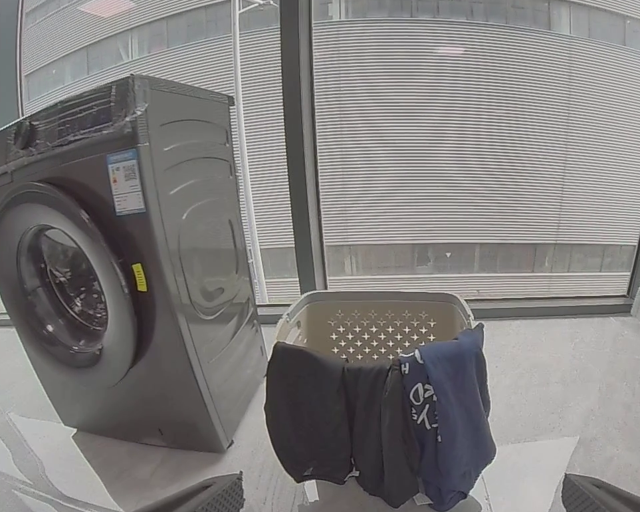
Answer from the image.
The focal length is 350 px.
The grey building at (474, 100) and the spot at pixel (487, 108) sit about 5.9 cm from each other.
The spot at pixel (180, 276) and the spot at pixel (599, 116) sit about 151.6 cm from each other.
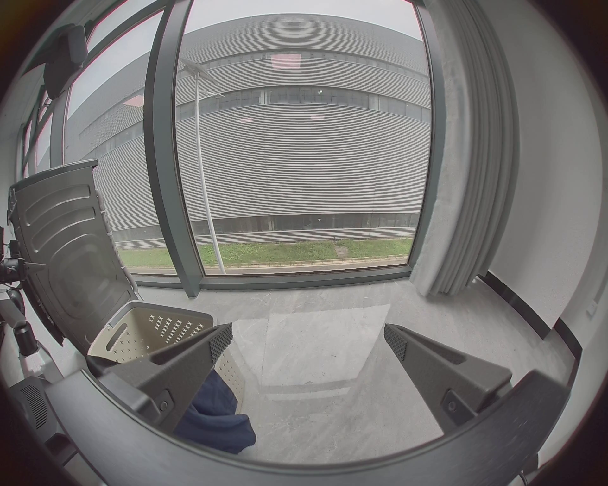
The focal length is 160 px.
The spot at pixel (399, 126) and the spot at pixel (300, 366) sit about 122.8 cm from each other.
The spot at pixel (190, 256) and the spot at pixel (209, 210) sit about 29.5 cm from each other.
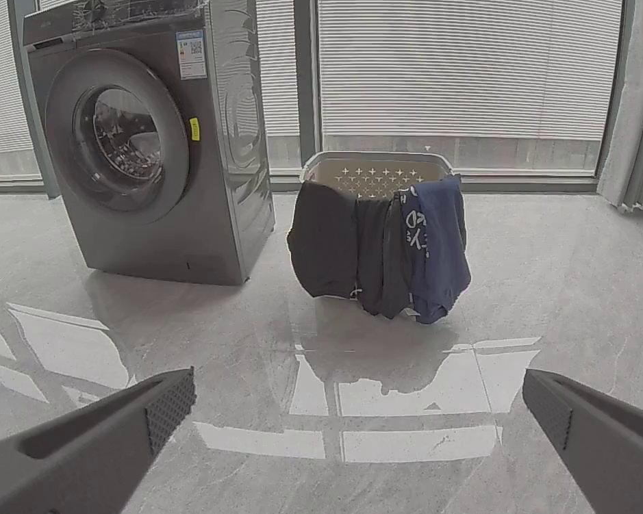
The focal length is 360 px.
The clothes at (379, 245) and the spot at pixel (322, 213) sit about 14.7 cm from each other.
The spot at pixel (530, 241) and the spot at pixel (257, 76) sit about 109.8 cm from each other.
